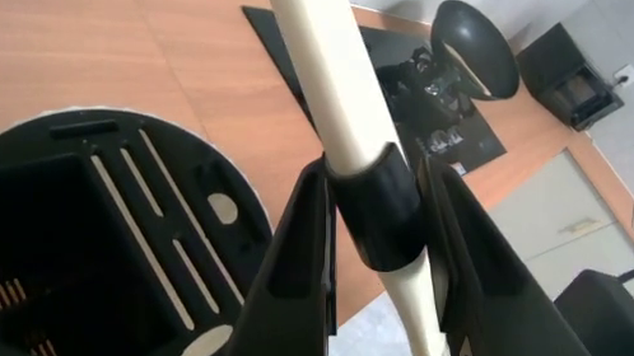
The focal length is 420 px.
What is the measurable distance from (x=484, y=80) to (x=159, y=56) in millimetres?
930

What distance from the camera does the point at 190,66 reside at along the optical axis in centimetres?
56.7

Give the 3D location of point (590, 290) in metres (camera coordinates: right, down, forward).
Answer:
(0.116, 0.048, 0.163)

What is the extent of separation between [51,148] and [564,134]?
2.299 metres

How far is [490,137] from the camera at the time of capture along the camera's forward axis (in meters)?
1.226

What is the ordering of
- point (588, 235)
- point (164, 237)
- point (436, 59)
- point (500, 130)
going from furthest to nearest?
point (588, 235) > point (500, 130) > point (436, 59) > point (164, 237)

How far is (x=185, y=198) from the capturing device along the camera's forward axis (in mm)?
214

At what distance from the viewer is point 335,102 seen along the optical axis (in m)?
0.090

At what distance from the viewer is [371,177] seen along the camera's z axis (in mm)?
96

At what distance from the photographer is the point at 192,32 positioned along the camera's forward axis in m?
0.605

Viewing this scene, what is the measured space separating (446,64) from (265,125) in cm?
60.5

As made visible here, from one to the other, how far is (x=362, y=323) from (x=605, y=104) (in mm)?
1471

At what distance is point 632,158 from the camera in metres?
1.848

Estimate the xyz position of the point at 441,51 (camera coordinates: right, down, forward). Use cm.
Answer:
(31.9, -32.7, 104.5)

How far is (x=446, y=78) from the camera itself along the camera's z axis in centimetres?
99.7

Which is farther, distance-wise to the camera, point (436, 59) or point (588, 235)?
point (588, 235)

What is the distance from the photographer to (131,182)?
201 millimetres

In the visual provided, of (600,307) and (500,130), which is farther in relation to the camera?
(500,130)

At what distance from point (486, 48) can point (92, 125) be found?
1267 millimetres

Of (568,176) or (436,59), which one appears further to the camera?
(568,176)

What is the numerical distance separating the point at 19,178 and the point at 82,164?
0.94 inches

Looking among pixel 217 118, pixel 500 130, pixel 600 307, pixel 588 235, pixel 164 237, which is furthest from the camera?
pixel 588 235

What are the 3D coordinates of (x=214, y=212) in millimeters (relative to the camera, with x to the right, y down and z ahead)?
(-55, 19, 223)
